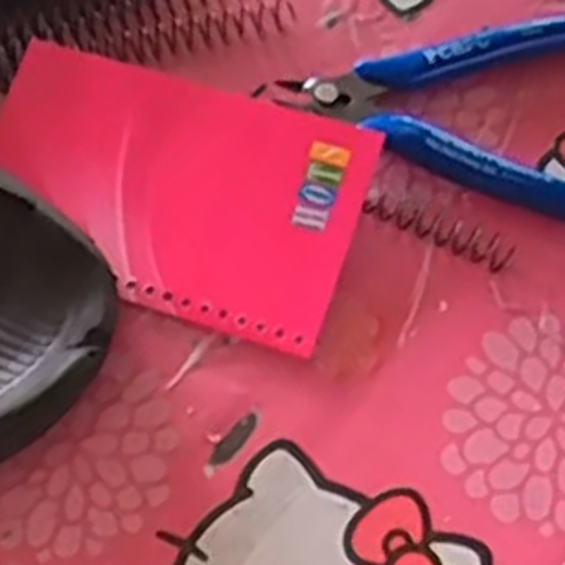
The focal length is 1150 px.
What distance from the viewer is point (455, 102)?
40.9cm

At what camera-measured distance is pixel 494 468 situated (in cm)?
35.3

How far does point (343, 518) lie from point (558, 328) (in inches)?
3.63

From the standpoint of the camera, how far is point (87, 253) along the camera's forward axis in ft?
1.165

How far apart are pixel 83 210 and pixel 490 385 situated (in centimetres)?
14.2

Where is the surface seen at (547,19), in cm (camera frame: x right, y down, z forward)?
(9.5, -9.5, 42.0)

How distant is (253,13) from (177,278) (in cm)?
11.3

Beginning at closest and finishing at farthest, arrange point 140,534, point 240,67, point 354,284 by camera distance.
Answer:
1. point 140,534
2. point 354,284
3. point 240,67

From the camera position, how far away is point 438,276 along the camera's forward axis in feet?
1.242

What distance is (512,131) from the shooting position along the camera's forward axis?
0.407 m

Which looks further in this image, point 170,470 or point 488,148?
point 488,148

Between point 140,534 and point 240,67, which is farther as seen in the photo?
point 240,67

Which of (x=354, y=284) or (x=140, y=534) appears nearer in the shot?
(x=140, y=534)

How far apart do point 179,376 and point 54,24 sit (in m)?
0.148

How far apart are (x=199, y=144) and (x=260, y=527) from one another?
5.02 inches

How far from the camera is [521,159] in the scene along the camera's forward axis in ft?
1.329

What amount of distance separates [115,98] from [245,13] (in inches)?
2.65

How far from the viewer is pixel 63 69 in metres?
0.391

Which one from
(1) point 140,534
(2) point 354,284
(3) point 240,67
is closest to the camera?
(1) point 140,534

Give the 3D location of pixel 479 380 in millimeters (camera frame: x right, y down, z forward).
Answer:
(60, 30, 364)

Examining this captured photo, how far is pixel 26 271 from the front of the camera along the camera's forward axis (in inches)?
14.12

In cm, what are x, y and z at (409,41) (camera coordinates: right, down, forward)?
(4.6, -8.9, 42.3)

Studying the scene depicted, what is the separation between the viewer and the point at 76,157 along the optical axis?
382 millimetres
